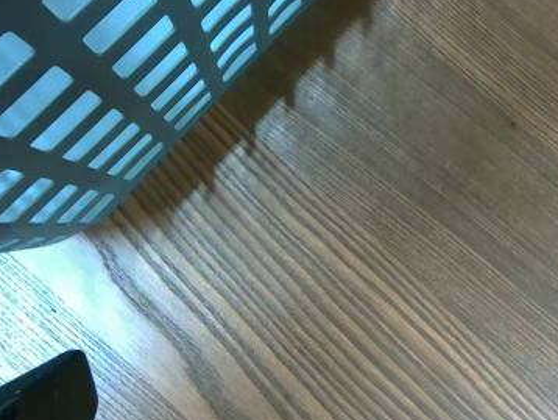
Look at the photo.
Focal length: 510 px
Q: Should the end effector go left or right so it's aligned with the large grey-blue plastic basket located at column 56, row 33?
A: Looks like left.
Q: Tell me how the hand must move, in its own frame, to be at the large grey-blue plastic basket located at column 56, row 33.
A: The gripper should go 3.0 in left, 2.1 in up and 2.7 in forward.
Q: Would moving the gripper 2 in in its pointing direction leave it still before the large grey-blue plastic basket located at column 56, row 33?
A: yes
